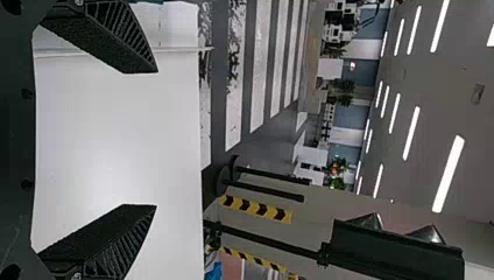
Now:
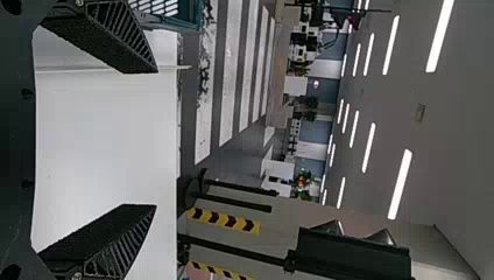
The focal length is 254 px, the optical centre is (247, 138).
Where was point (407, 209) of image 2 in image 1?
[455, 202]
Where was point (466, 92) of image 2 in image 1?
out of view
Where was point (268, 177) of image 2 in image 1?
[300, 164]
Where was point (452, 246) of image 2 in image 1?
out of view
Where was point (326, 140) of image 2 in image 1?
[363, 126]
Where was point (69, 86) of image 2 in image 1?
[69, 73]
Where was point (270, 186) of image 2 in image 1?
[303, 173]
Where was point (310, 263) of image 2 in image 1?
[345, 257]
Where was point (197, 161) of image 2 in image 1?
[228, 148]
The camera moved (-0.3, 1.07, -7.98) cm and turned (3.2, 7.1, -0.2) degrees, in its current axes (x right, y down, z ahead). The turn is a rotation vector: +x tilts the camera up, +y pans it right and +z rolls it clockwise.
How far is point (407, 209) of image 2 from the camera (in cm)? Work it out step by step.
Same point in image 1: (455, 202)
Lens distortion: small
Without the rotation = (455, 202) rotated by (-3.2, -7.1, 0.2) degrees = (409, 212)
Disparity in y = 212 − 209 = 3 px, too small to triangulate
Depth by eye ≈ 359.5 cm
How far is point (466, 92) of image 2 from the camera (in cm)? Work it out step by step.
Same point in image 1: out of view, so can't triangulate
Depth by eye ≈ 266.8 cm
